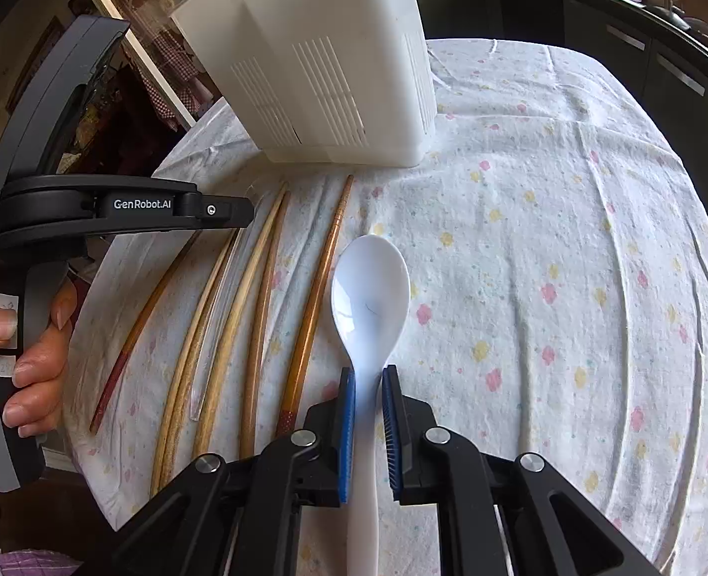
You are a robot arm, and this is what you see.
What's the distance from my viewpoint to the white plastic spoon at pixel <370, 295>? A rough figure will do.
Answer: Depth: 0.14 m.
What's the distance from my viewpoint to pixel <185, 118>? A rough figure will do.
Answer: Depth: 0.88 m.
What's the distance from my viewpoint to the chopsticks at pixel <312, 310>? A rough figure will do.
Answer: Depth: 0.15 m.
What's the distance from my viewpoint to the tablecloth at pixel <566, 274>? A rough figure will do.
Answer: Depth: 0.12 m.
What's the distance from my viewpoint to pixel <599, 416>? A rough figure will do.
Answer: Depth: 0.09 m.
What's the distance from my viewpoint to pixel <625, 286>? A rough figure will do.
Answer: Depth: 0.11 m.
